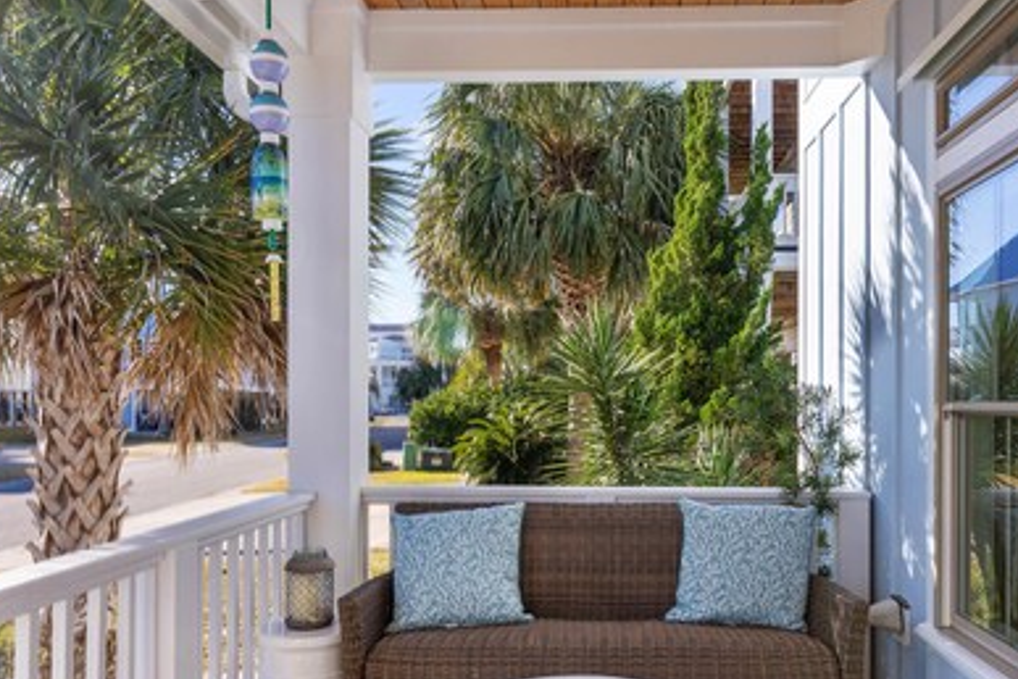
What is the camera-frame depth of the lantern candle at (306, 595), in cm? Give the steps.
Opposite edges: (307, 548), (307, 631)
Real size across the line of sight ~ 29.9 cm
Apparent size = 631 - 548 = 83 px
Focal length ~ 830 px
Distance = focal length * real size / apparent size = 830 * 29.9 / 83 = 299.0 cm
